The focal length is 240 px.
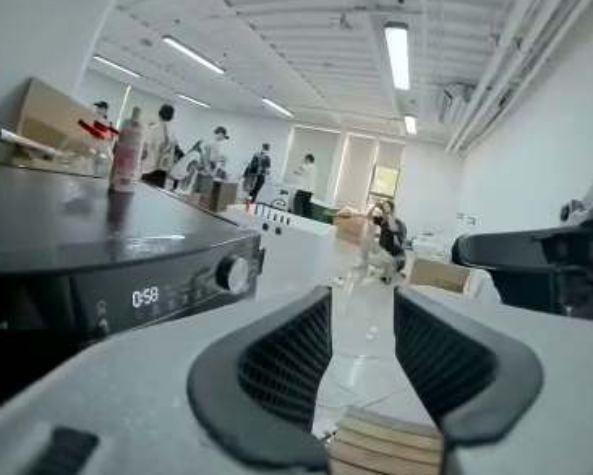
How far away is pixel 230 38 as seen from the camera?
9.061ft

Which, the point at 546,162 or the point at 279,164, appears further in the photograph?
the point at 279,164

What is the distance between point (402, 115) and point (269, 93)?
2626 mm

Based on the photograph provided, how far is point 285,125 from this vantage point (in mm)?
4476

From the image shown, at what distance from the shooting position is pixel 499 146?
2.209 metres

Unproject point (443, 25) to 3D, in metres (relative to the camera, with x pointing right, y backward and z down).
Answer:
(1.225, -1.370, -1.875)

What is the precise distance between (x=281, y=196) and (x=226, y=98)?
91.25 inches

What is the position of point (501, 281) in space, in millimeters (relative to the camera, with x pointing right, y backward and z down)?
(144, -143, 41)

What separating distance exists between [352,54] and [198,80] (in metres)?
3.643

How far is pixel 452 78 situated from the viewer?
221.4 centimetres

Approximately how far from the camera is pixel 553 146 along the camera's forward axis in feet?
3.476

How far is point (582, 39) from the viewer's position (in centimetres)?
51.4

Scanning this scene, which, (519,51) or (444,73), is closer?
(519,51)

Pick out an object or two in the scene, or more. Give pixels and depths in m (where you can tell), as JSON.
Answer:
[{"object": "dial", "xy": [234, 276], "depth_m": 0.496}, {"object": "lit display", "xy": [148, 299]}]

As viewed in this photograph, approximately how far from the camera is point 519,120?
64.91 inches

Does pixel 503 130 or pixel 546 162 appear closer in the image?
pixel 546 162

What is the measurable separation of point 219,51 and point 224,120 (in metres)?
1.738

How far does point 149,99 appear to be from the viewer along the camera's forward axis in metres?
4.987
